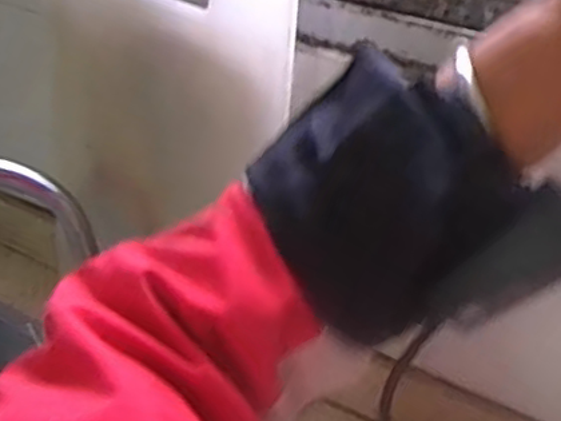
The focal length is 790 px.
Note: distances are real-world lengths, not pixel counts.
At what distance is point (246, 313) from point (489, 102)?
0.404ft

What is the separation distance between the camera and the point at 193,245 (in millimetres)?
318

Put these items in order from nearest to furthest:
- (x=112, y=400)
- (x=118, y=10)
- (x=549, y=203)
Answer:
1. (x=112, y=400)
2. (x=549, y=203)
3. (x=118, y=10)

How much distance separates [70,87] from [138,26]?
13.3cm

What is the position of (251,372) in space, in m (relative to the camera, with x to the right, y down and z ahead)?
(-0.011, 0.063, 0.305)

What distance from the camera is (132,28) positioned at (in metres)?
0.764

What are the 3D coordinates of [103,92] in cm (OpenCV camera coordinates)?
(-18.6, -12.3, 82.7)

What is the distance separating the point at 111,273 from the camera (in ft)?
1.078

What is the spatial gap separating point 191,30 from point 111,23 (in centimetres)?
10.6

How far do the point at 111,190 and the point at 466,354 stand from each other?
0.409 m

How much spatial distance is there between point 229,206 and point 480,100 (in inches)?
4.21

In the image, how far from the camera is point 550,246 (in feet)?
0.983

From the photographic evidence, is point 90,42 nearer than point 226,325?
No

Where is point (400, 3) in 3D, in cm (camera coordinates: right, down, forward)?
(10.3, -17.9, 70.2)

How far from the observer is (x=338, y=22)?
68.9cm

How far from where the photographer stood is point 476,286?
1.011 ft

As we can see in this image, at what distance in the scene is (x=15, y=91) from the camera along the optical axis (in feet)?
4.131

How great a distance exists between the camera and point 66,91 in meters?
0.852

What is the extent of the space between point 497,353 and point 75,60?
519mm

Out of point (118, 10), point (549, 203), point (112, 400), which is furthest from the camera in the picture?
point (118, 10)

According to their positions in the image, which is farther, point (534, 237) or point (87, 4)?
point (87, 4)

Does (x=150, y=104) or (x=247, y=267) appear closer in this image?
(x=247, y=267)

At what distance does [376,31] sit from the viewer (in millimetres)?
674
